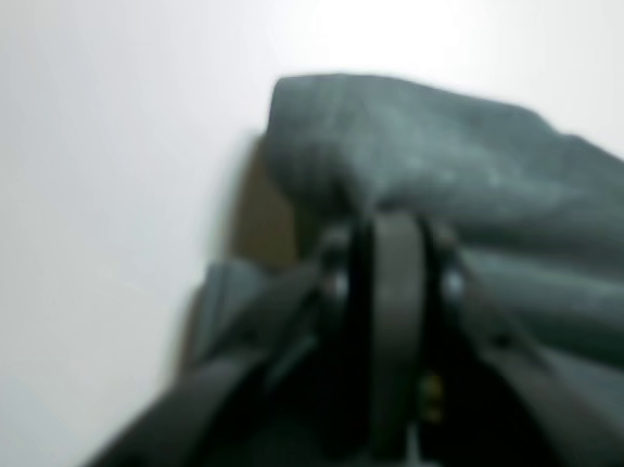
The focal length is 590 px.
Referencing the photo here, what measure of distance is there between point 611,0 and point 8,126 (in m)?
0.18

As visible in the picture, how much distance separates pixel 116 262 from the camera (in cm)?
16.2

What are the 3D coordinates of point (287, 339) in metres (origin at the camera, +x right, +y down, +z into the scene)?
(-0.004, 0.016, 0.089)

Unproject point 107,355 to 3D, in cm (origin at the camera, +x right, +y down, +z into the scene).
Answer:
(-5.3, 3.3, 15.9)

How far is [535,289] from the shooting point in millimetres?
161

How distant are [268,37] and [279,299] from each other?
0.339 ft

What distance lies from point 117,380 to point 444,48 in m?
0.13

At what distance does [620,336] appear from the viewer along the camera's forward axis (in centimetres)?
16.3

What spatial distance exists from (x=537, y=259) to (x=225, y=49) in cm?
10.7

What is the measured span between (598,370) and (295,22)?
5.37 inches

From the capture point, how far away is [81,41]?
16.8 cm

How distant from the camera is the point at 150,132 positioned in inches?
6.61

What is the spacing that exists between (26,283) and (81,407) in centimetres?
3.5

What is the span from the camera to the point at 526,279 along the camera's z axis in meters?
0.16

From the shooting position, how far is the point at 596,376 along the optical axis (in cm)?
16.6

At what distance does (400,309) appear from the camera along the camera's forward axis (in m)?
0.10

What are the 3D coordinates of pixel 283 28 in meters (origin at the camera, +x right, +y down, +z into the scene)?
(-0.007, -0.058, 0.177)

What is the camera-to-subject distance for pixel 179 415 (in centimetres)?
7.2
